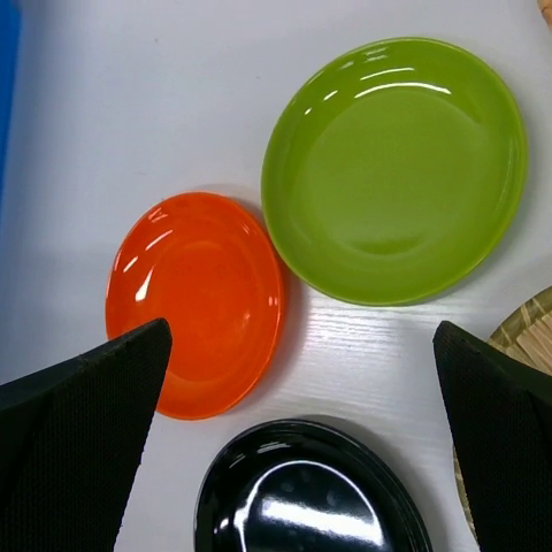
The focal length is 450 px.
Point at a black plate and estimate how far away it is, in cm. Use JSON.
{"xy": [293, 485], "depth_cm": 26.2}
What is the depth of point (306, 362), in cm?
27.4
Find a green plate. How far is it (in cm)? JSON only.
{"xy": [393, 169], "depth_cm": 25.8}
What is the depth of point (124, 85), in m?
0.370
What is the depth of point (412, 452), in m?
0.242
